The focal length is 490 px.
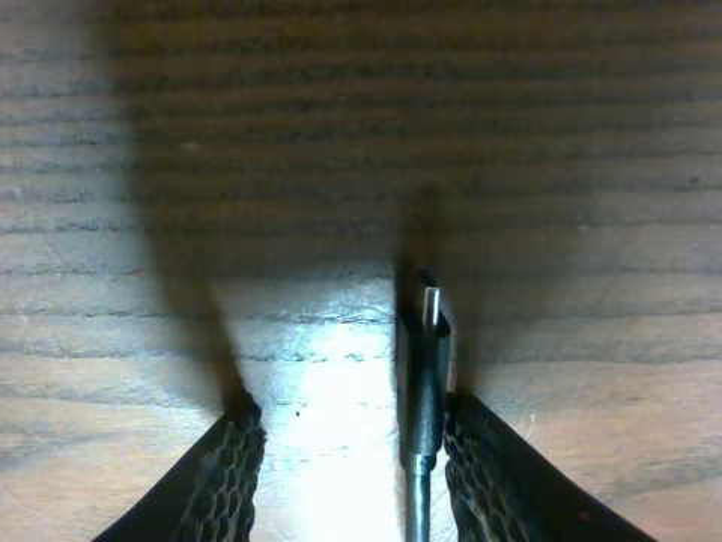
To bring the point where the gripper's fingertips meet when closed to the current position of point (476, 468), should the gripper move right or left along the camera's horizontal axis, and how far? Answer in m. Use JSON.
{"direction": "right", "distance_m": 0.024}

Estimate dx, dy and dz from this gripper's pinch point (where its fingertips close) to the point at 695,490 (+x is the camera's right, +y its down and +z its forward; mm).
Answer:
(79, 13, 15)

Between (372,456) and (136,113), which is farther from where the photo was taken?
(372,456)

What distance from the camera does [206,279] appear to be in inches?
2.91

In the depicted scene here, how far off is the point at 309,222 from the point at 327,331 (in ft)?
0.066

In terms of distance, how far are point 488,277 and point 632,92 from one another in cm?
3.1

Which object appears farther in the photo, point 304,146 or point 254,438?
point 254,438

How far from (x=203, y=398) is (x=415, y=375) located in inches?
1.51

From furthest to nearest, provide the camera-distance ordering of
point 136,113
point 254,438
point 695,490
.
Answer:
point 695,490, point 254,438, point 136,113

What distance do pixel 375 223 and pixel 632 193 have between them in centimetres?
3.6

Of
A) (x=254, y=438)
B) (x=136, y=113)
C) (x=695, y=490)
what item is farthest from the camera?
(x=695, y=490)

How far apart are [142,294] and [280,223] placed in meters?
0.025

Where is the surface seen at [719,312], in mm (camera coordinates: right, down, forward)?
(59, 7, 83)

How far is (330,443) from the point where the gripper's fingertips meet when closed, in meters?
0.001

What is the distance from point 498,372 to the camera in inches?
3.45

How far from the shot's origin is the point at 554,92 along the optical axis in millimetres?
63

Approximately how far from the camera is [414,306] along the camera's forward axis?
0.079m

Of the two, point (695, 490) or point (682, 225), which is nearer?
point (682, 225)

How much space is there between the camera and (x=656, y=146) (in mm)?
67

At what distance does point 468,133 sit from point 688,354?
5.9 cm

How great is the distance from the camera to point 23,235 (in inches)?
2.67

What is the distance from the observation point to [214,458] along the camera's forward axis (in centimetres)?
7.3

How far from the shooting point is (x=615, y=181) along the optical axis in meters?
0.070

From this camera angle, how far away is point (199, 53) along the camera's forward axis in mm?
57

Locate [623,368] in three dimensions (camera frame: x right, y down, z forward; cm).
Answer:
(4.6, 1.7, 8.9)

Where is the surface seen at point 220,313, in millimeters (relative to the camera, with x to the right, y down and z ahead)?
(-23, 7, 77)

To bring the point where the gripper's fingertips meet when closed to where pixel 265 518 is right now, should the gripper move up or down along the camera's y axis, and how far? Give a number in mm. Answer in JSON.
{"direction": "down", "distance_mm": 21}
